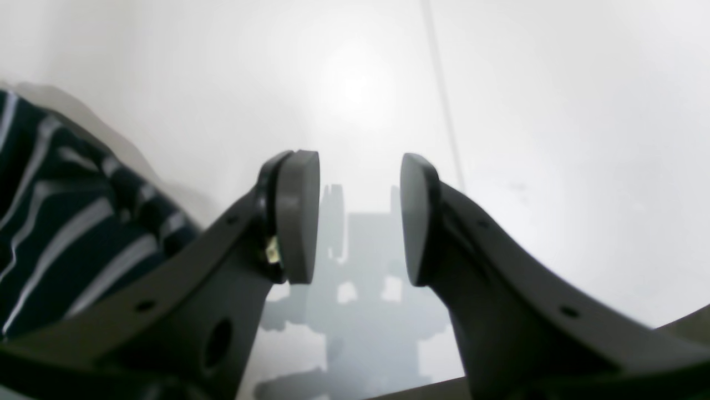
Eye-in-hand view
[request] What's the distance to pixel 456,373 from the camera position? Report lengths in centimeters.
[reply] approx. 21.8 cm
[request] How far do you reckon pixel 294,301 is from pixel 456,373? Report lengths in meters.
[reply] approx. 0.128 m
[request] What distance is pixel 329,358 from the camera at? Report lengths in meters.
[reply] approx. 0.217 m
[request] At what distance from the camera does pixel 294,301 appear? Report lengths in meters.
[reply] approx. 0.208 m
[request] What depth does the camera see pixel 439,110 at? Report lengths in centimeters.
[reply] approx. 18.2 cm
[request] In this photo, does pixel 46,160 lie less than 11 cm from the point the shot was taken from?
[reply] no
